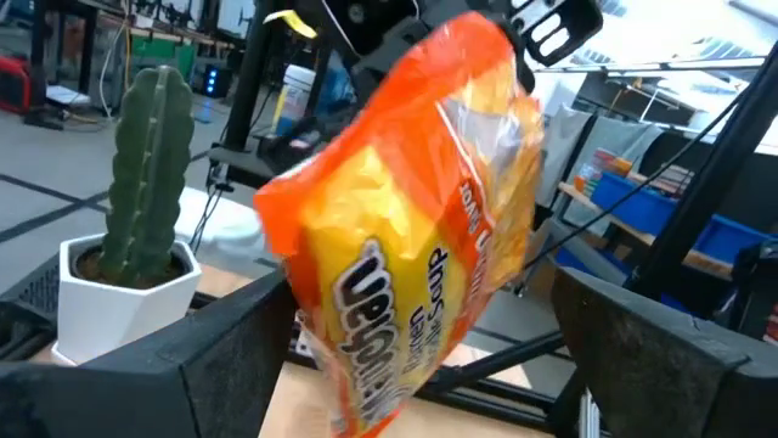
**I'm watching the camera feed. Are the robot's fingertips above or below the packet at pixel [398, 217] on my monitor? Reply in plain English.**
The robot's fingertips appear below the packet at pixel [398, 217] in the image.

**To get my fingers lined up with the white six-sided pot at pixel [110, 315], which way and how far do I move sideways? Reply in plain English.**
Lining my fingers up with the white six-sided pot at pixel [110, 315] takes a sideways move of 11.8 inches to the left.

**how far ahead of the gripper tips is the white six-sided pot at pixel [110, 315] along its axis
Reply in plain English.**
The approach depth from the fingertips to the white six-sided pot at pixel [110, 315] is about 9.6 inches.

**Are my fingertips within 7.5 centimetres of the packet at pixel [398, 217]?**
Yes

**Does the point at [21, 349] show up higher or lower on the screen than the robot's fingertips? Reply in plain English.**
The point at [21, 349] is lower in the 2D image.

